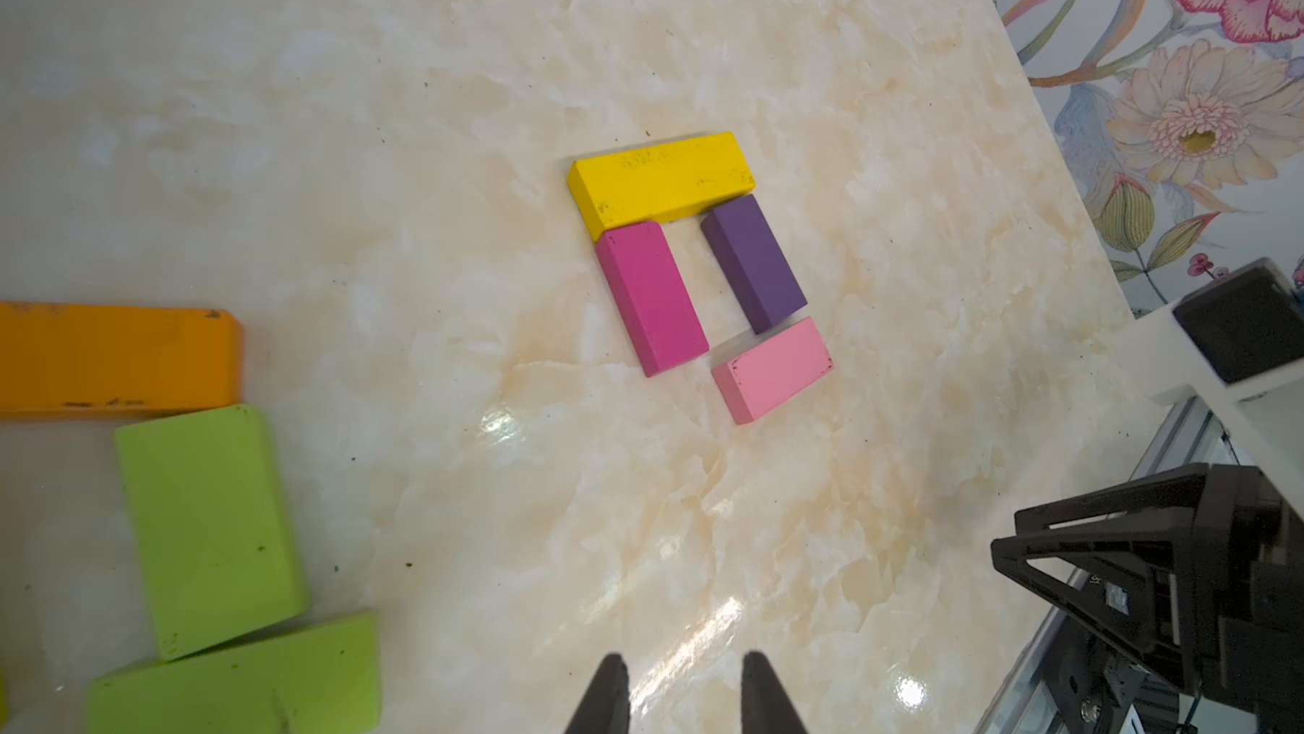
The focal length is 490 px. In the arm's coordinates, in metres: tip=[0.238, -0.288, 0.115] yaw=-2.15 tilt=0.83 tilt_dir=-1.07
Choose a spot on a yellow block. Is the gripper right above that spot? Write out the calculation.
Yellow block: pixel (667, 181)
Going straight down, the gripper lands at: (564, 612)
Gap right in the picture ~ 0.032 m
Gap up in the picture ~ 0.174 m
Picture right, in the arm's axes = (cos(yaw), sin(yaw)) = (cos(-2.15), sin(-2.15)) = (-0.547, -0.837)
Picture up, in the arm's axes = (-sin(yaw), cos(yaw)) = (0.837, -0.547)
Move = gap right * picture right + gap up * picture up = 0.032 * (-0.547, -0.837) + 0.174 * (0.837, -0.547) = (0.128, -0.122) m
Goal = tip + move = (0.238, -0.288) + (0.128, -0.122) = (0.366, -0.410) m
Distance to move = sqrt(0.128**2 + (-0.122)**2) = 0.177 m
Lined up (within 0.02 m)? 0.177 >= 0.02, so no
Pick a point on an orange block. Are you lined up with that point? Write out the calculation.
Orange block: pixel (113, 359)
Going straight down, the gripper lands at: (564, 612)
Gap right in the picture ~ -0.129 m
Gap up in the picture ~ 0.070 m
Picture right, in the arm's axes = (cos(yaw), sin(yaw)) = (cos(-2.15), sin(-2.15)) = (-0.547, -0.837)
Picture up, in the arm's axes = (-sin(yaw), cos(yaw)) = (0.837, -0.547)
Move = gap right * picture right + gap up * picture up = -0.129 * (-0.547, -0.837) + 0.070 * (0.837, -0.547) = (0.129, 0.070) m
Goal = tip + move = (0.238, -0.288) + (0.129, 0.070) = (0.367, -0.218) m
Distance to move = sqrt(0.129**2 + 0.070**2) = 0.147 m
Lined up (within 0.02 m)? 0.147 >= 0.02, so no
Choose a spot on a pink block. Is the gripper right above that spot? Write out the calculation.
Pink block: pixel (662, 326)
Going straight down, the gripper lands at: (564, 612)
Gap right in the picture ~ 0.031 m
Gap up in the picture ~ 0.108 m
Picture right, in the arm's axes = (cos(yaw), sin(yaw)) = (cos(-2.15), sin(-2.15)) = (-0.547, -0.837)
Picture up, in the arm's axes = (-sin(yaw), cos(yaw)) = (0.837, -0.547)
Move = gap right * picture right + gap up * picture up = 0.031 * (-0.547, -0.837) + 0.108 * (0.837, -0.547) = (0.073, -0.085) m
Goal = tip + move = (0.238, -0.288) + (0.073, -0.085) = (0.311, -0.373) m
Distance to move = sqrt(0.073**2 + (-0.085)**2) = 0.112 m
Lined up (within 0.02 m)? 0.112 >= 0.02, so no
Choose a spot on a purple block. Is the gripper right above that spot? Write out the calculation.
Purple block: pixel (739, 236)
Going straight down, the gripper lands at: (564, 612)
Gap right in the picture ~ 0.072 m
Gap up in the picture ~ 0.159 m
Picture right, in the arm's axes = (cos(yaw), sin(yaw)) = (cos(-2.15), sin(-2.15)) = (-0.547, -0.837)
Picture up, in the arm's axes = (-sin(yaw), cos(yaw)) = (0.837, -0.547)
Move = gap right * picture right + gap up * picture up = 0.072 * (-0.547, -0.837) + 0.159 * (0.837, -0.547) = (0.094, -0.147) m
Goal = tip + move = (0.238, -0.288) + (0.094, -0.147) = (0.332, -0.435) m
Distance to move = sqrt(0.094**2 + (-0.147)**2) = 0.174 m
Lined up (within 0.02 m)? 0.174 >= 0.02, so no
